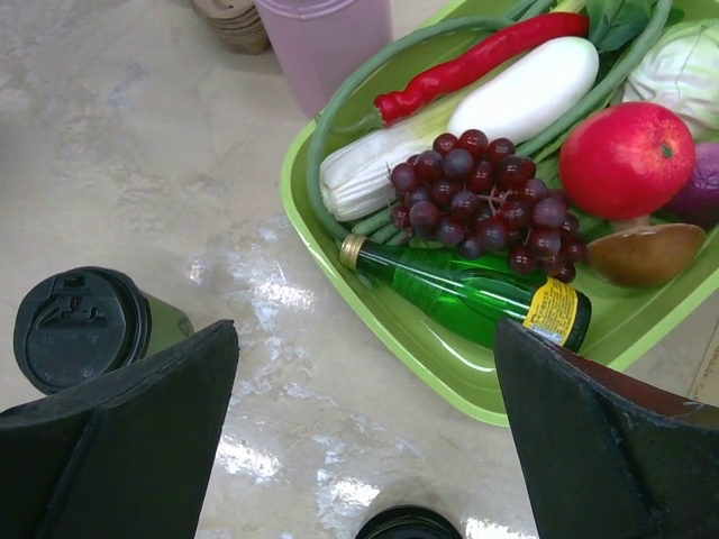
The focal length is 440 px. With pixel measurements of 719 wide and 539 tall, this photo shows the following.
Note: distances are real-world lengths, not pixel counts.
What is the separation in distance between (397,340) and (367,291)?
0.07 metres

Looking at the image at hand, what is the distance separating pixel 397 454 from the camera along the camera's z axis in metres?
0.35

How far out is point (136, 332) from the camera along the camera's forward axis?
286mm

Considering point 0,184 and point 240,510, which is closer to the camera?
point 240,510

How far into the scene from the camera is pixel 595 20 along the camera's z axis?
13.39 inches

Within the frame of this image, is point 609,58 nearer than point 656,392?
No

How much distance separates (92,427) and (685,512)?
0.299ft

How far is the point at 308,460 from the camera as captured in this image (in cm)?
36.2

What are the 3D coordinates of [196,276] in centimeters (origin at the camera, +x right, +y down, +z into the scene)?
(-16.0, 0.0, 40.8)

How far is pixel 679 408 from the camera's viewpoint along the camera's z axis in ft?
0.24

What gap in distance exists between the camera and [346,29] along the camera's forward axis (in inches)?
12.50

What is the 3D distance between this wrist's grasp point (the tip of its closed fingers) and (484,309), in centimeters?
18.4

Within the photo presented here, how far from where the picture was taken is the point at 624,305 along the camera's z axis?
1.128ft

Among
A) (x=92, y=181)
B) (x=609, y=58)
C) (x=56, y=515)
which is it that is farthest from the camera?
(x=92, y=181)

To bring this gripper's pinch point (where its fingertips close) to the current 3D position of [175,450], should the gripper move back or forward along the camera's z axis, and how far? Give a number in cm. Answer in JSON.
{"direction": "back", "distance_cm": 4.8}

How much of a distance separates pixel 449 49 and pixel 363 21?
83mm

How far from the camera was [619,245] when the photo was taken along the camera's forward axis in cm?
30.7

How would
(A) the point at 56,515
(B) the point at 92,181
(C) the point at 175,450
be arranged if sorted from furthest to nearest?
(B) the point at 92,181, (C) the point at 175,450, (A) the point at 56,515

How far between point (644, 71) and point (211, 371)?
354 mm

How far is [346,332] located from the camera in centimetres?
38.2

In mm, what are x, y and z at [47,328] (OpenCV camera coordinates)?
(-209, 34, 285)

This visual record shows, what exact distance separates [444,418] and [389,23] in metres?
0.32

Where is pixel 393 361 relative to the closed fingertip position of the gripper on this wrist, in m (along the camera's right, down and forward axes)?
(0.023, 0.053, 0.223)

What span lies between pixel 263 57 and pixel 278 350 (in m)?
0.30

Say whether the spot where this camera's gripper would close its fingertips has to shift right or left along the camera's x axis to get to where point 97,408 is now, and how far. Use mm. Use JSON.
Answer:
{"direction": "left", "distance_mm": 45}

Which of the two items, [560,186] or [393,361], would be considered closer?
[560,186]

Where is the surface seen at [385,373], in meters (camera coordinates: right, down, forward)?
(0.015, 0.081, 0.370)
